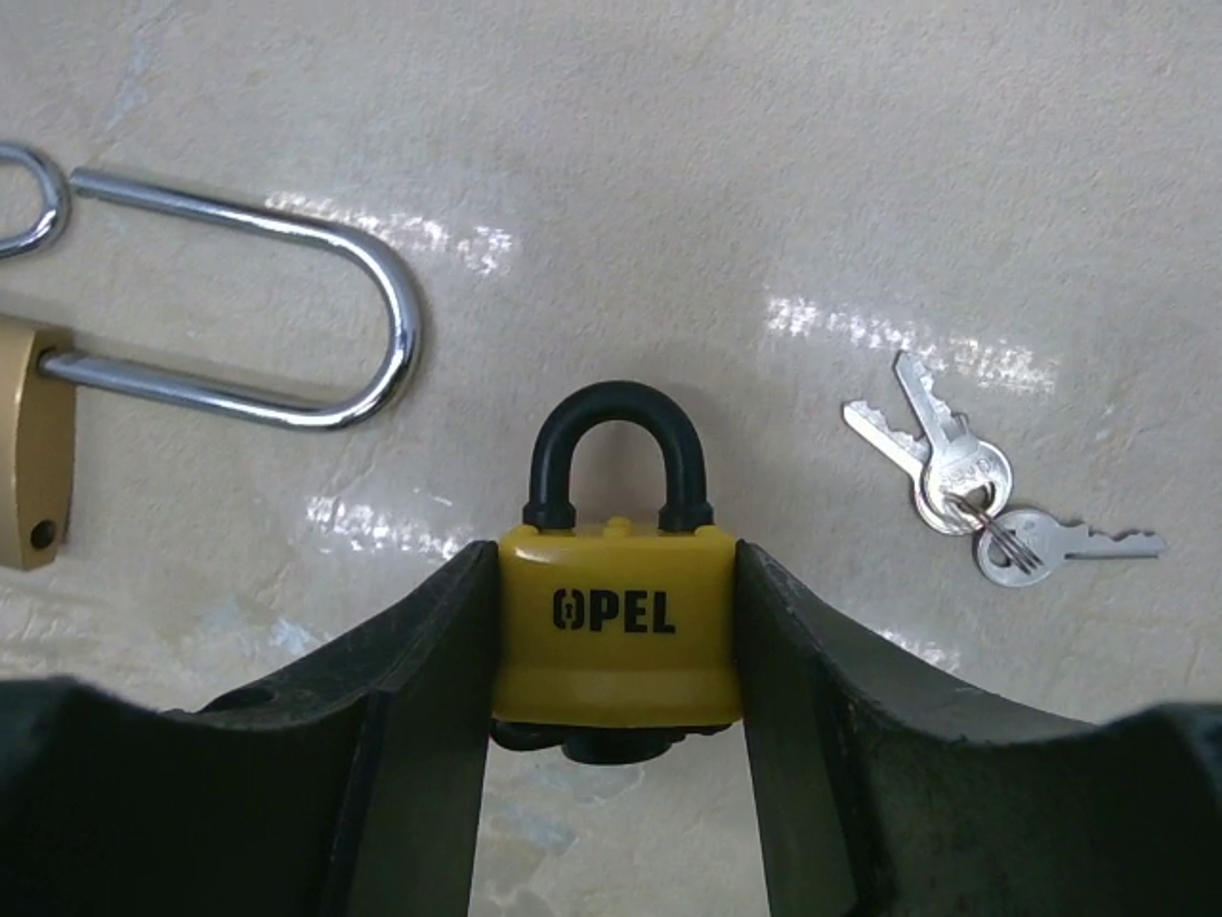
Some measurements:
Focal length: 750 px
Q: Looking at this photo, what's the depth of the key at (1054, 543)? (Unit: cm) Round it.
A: Roughly 16 cm.
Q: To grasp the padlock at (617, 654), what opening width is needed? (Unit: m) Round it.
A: Roughly 0.04 m.
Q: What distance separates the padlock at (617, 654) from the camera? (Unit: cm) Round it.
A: Roughly 13 cm.
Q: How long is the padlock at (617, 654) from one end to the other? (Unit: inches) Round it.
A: Roughly 3 in.
